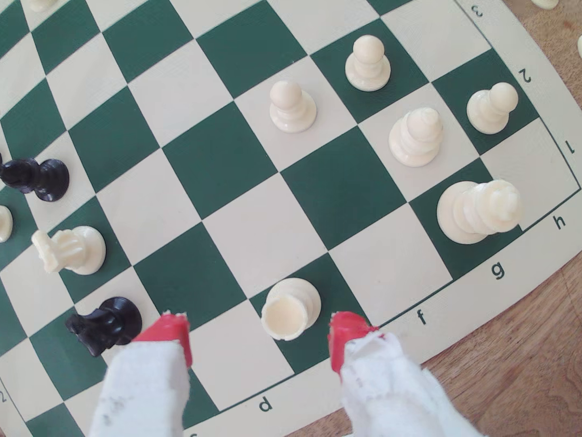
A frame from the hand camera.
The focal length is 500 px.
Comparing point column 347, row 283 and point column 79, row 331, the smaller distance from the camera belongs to point column 79, row 331.
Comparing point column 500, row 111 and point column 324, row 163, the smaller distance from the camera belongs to point column 500, row 111.
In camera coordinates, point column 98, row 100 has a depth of twenty-one centimetres.
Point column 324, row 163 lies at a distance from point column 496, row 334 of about ten centimetres.
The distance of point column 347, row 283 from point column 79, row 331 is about eleven centimetres.
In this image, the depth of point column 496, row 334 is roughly nineteen centimetres.
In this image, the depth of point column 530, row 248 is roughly nineteen centimetres.
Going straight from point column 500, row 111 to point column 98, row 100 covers seventeen centimetres.
